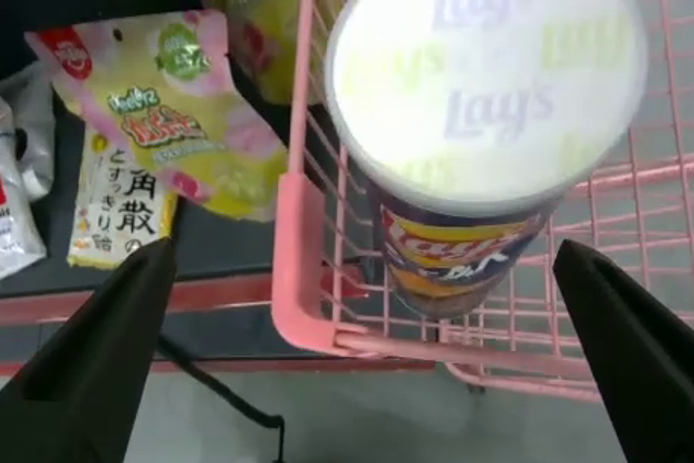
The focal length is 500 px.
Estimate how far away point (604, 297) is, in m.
0.103
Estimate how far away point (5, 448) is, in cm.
6.8
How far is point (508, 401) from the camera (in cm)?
84.8
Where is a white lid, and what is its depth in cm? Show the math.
Position in the image: (486, 88)
Edge pixels: (330, 108), (637, 108)
Size in pixels = 637 − 330 = 307 px
Real size ≈ 6.4 cm
Distance = focal length × real size / size in pixels = 500 × 6.4 / 307 = 10.4 cm
